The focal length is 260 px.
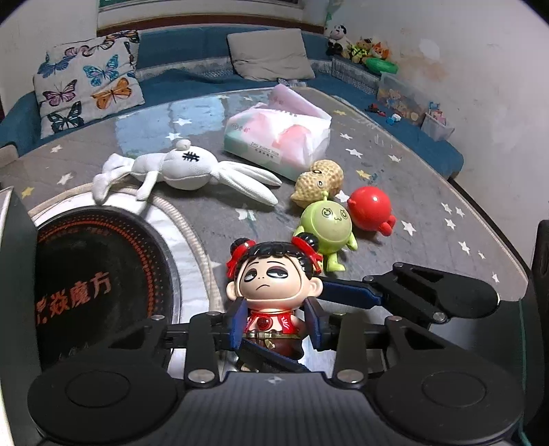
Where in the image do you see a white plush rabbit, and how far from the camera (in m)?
(185,168), 0.238 m

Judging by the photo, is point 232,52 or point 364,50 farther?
point 364,50

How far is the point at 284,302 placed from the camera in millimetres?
153

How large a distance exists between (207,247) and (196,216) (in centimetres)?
4.1

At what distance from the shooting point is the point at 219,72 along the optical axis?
1.497 metres

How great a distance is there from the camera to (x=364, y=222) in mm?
256

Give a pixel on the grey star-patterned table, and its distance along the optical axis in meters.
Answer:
(429, 192), 0.372 meters

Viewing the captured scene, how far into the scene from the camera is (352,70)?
1.678 metres

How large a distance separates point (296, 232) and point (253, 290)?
87 millimetres

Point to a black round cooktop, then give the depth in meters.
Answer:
(96, 274), 0.197 meters

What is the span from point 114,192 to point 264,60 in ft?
5.655

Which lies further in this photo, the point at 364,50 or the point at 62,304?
the point at 364,50

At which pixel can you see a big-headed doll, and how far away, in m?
(271, 274), 0.157 m

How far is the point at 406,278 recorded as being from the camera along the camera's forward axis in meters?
0.157

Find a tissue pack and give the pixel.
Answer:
(278, 137)

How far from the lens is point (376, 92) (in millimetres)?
1599

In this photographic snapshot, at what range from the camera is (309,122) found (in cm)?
28.2

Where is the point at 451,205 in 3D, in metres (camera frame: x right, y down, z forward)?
(0.306, -0.064, 0.369)

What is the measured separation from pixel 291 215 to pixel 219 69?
174.6 centimetres

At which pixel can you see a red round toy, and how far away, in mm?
(371, 209), 248 mm

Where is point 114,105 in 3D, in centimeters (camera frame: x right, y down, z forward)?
(-83.0, -69.6, 97.9)

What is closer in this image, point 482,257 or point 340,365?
point 340,365

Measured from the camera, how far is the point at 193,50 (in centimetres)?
130.1
